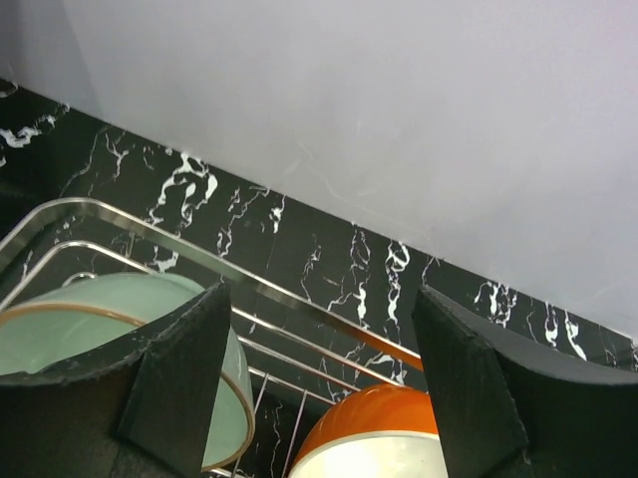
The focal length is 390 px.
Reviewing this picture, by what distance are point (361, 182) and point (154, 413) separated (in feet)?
0.949

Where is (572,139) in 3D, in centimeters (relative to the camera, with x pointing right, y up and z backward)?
(18.0, 7.4, -27.8)

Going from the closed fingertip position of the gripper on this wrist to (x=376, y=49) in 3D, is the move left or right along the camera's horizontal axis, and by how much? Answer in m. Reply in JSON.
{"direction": "right", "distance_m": 0.035}

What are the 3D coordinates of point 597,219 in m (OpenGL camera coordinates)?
(0.244, 0.021, -0.344)

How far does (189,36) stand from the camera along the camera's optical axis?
0.254 metres

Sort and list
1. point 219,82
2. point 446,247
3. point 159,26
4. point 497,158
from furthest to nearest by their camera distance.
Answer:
point 446,247 → point 497,158 → point 219,82 → point 159,26

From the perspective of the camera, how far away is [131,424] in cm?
7.4

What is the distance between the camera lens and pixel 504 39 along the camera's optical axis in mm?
226

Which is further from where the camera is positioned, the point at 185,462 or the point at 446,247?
the point at 446,247

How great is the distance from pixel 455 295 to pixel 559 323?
0.162 metres

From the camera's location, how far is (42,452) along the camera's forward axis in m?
0.056

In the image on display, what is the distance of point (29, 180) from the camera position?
0.281m

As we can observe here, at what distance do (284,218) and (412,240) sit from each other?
0.456 feet

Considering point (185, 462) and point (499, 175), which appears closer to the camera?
point (185, 462)

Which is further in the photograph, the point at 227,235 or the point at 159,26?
the point at 227,235

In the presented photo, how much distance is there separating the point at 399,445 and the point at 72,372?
193 mm

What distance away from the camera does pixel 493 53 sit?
23.4 cm

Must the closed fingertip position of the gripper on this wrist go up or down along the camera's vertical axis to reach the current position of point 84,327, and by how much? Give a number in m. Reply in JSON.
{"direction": "down", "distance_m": 0.019}

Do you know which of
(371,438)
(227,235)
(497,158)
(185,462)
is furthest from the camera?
(227,235)

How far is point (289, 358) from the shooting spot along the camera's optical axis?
0.301 m

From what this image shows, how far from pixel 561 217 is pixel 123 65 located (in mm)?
381

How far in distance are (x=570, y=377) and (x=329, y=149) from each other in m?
0.279

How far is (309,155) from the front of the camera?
0.331 metres

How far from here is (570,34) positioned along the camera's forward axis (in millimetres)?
218

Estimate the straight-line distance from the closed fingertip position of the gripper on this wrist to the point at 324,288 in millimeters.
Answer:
201

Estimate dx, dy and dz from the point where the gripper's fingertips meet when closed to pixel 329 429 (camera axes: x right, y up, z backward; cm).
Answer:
(0.5, -7.9, -5.5)

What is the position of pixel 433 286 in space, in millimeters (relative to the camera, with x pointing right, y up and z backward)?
(115, -45, -407)
